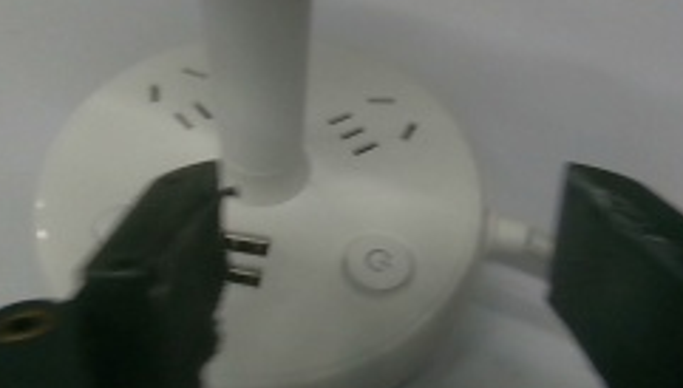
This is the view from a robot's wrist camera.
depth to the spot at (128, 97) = 17 cm.
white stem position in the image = (250, 7)
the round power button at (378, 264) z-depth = 15 cm.
